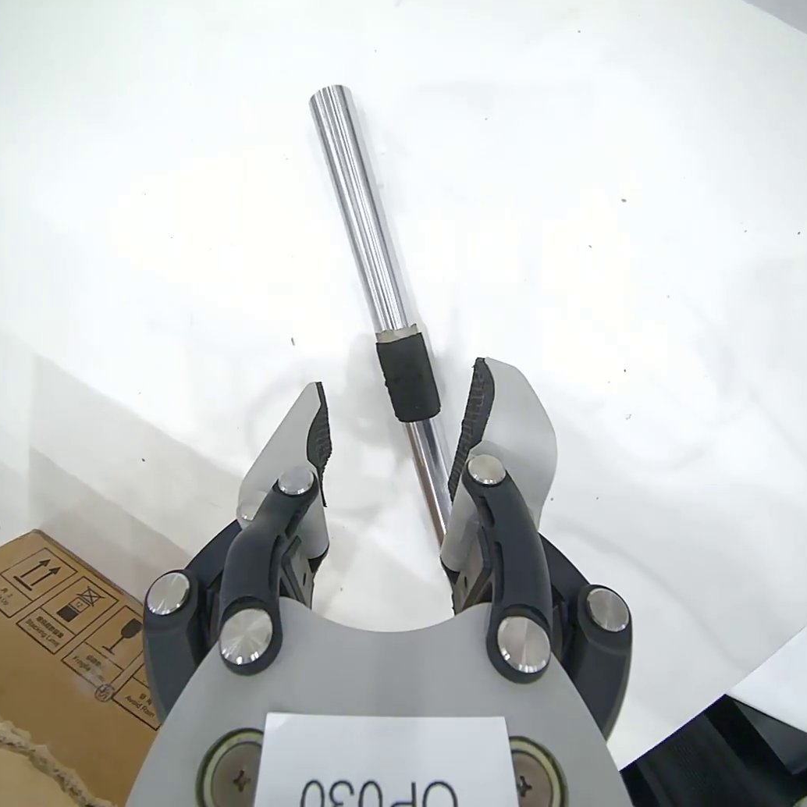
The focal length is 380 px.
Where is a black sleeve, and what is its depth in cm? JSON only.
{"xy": [407, 376], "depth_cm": 14.0}
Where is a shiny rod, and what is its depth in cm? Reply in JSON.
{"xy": [361, 211], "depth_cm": 13.2}
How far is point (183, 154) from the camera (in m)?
0.162
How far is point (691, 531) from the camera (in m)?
0.142
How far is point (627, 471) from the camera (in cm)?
14.4
